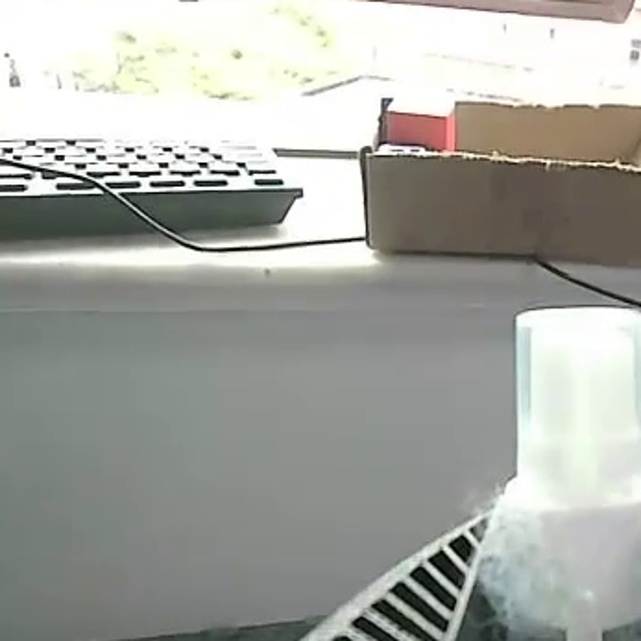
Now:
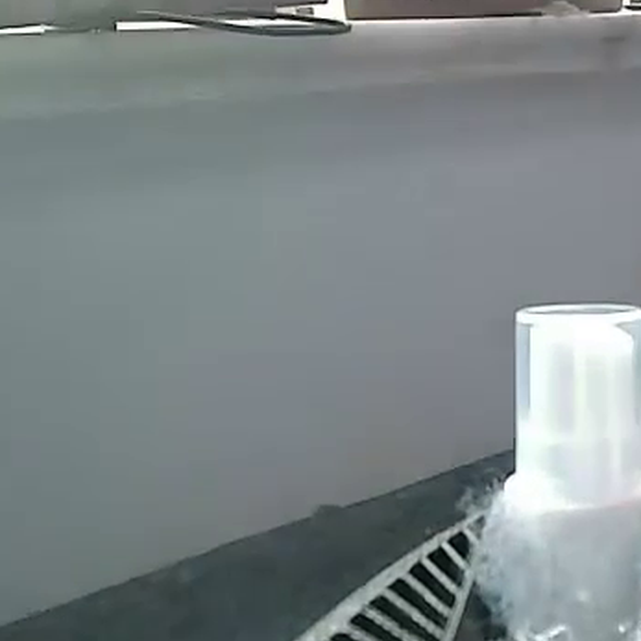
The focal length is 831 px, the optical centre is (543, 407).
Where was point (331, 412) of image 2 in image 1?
hidden
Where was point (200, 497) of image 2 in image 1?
hidden
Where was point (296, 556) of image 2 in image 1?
hidden
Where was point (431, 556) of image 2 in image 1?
on the gripper
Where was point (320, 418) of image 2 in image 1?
hidden
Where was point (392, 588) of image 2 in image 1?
on the gripper
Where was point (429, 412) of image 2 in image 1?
out of view
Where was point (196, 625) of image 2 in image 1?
out of view
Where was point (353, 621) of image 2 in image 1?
on the gripper
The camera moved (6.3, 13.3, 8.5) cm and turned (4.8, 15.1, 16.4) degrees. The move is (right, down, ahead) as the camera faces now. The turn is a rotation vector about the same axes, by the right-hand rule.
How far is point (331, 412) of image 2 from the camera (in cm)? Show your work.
In image 1: hidden, so can't triangulate
Estimated depth ~ 50.1 cm
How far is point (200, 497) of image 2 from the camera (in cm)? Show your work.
In image 1: hidden, so can't triangulate
Estimated depth ~ 47.0 cm
